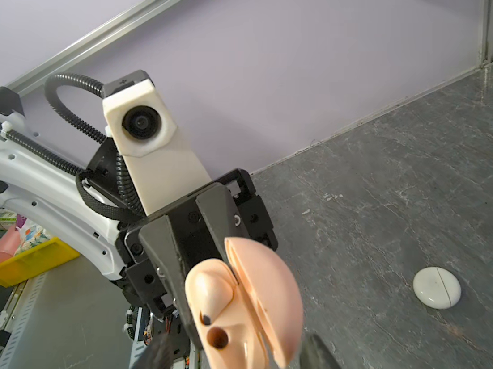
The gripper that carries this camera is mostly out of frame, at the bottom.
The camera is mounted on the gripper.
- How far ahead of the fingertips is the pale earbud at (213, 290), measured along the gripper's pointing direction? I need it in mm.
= 22
